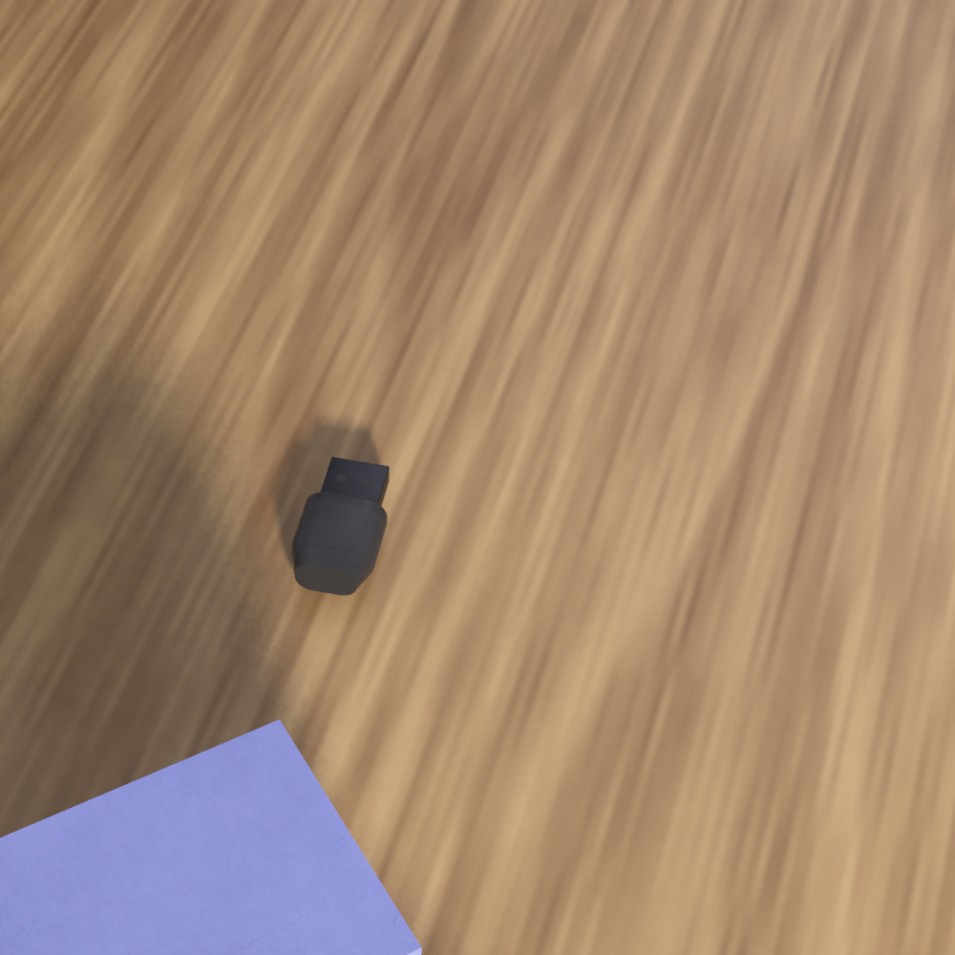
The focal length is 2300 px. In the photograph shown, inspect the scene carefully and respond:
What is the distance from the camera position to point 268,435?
480mm

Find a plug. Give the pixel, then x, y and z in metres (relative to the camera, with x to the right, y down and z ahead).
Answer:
[342, 528], at (-0.026, 0.010, 0.449)

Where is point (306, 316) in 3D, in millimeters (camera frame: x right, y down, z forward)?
(-38, -35, 504)

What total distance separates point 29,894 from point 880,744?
0.17m

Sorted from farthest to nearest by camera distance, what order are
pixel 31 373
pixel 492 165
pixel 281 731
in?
pixel 492 165, pixel 31 373, pixel 281 731

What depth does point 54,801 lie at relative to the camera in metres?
0.42

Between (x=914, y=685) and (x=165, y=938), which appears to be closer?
(x=165, y=938)

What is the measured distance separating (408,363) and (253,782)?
0.17 m

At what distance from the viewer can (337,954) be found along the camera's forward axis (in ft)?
1.07

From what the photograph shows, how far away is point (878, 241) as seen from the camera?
1.729 ft

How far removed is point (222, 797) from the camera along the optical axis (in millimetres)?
344

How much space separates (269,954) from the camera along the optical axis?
326 millimetres

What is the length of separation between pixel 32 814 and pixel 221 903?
93 millimetres

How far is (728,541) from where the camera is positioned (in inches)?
18.25

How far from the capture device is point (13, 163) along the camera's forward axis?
0.54 meters

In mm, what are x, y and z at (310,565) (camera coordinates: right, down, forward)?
(-32, 17, 444)

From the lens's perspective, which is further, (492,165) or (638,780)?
(492,165)

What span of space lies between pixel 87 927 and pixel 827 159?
0.963 ft
